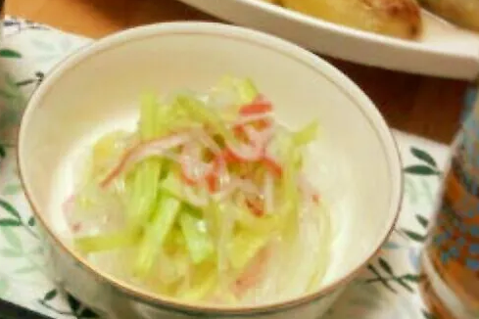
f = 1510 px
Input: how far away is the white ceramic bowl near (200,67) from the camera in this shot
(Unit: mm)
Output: 521 millimetres, roughly.
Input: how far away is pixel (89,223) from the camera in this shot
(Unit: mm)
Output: 488 millimetres, roughly.
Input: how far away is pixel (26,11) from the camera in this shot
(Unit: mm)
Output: 584 millimetres, roughly.
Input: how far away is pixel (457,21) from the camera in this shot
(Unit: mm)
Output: 565 millimetres, roughly.
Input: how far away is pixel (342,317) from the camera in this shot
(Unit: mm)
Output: 478 millimetres, roughly.
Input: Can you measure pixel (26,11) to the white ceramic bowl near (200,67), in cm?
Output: I'd say 9.1 centimetres.
